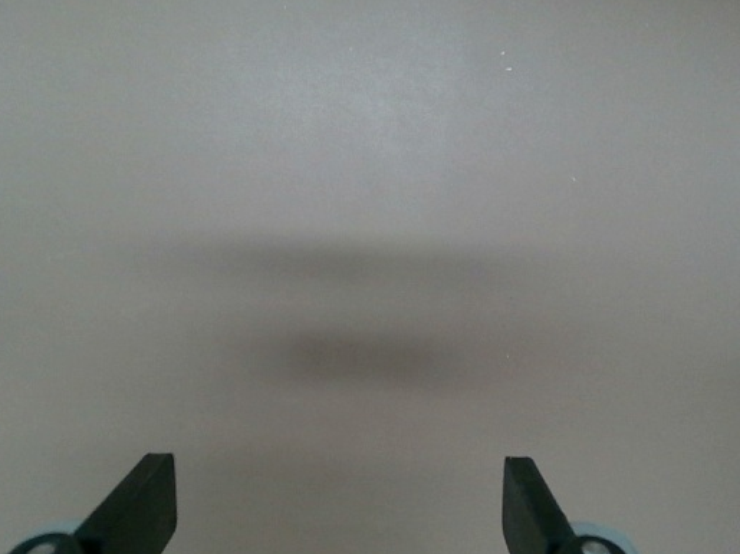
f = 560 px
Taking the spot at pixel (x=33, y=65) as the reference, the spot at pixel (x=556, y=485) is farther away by 11 centimeters.
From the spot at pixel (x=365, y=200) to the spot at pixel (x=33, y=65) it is 28 centimeters.
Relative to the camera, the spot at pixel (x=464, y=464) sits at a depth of 49 centimeters.
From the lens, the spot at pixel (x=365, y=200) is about 45 centimeters away.
